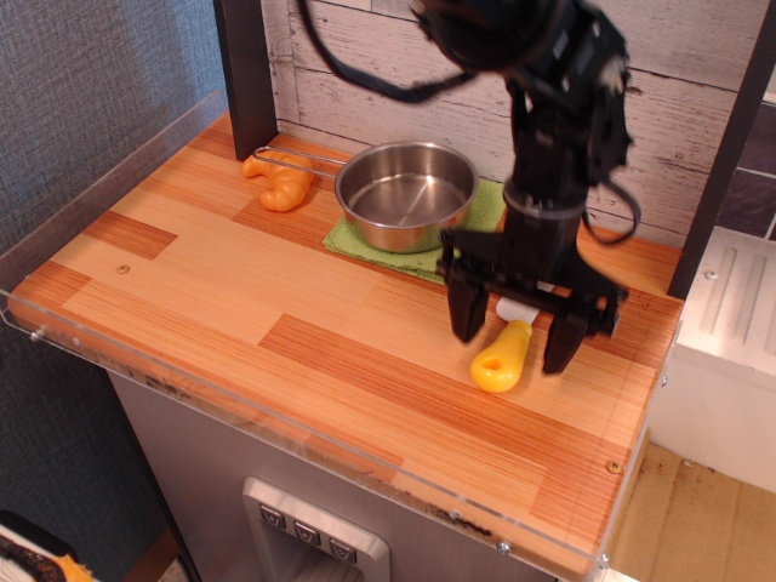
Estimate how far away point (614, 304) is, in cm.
37.3
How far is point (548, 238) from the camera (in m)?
0.357
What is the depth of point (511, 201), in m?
0.349
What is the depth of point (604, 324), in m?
0.379
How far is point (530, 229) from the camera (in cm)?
36.0
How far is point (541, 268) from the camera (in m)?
0.371
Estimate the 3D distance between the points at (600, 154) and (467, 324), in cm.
13.2
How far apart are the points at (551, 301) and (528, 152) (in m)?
0.090
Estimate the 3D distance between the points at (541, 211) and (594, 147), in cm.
4.0
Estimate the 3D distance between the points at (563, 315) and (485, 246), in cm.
5.4
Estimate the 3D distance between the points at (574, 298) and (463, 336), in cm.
7.4
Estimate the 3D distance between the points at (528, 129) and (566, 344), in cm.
12.1
